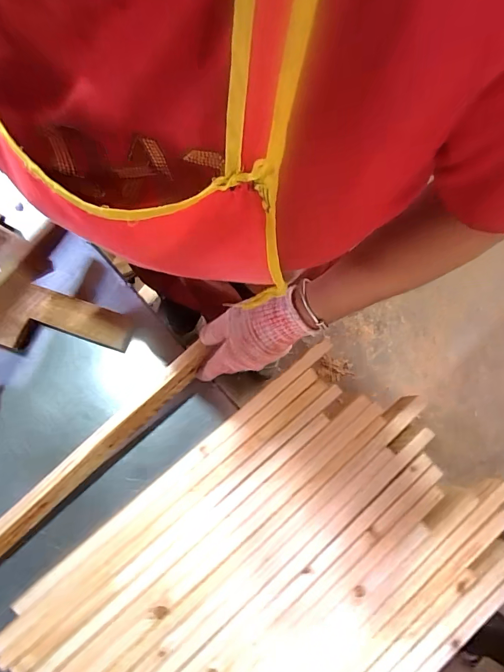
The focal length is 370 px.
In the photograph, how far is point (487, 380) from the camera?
1.430 m

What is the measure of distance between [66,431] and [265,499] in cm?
29.8

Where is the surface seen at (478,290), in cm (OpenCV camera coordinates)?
(83.1, -16.5, 142.4)

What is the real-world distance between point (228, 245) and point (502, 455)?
4.876 ft

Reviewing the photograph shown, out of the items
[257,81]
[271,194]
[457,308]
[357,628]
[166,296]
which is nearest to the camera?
[257,81]

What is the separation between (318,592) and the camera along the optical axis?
1.457 ft

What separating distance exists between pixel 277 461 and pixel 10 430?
38.3cm

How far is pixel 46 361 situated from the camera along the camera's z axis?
1.793ft

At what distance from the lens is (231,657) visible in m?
0.420

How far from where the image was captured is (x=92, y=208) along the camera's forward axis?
18.0 cm

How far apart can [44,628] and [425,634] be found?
17.72 inches

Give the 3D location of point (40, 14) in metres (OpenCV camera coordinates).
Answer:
(-0.096, -0.144, 0.170)

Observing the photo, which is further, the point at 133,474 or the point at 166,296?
the point at 166,296

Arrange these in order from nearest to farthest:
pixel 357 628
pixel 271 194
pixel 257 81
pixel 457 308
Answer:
1. pixel 257 81
2. pixel 271 194
3. pixel 357 628
4. pixel 457 308

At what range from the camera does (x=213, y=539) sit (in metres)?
0.448

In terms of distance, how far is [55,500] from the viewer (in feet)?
1.531

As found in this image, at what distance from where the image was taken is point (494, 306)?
4.664ft

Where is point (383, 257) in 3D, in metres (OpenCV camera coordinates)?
(0.122, -0.072, 0.356)

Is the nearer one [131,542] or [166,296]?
[131,542]

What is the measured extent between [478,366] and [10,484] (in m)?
1.511

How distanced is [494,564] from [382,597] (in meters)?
0.147

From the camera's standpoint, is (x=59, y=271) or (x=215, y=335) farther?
(x=59, y=271)

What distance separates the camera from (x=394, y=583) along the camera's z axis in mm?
453
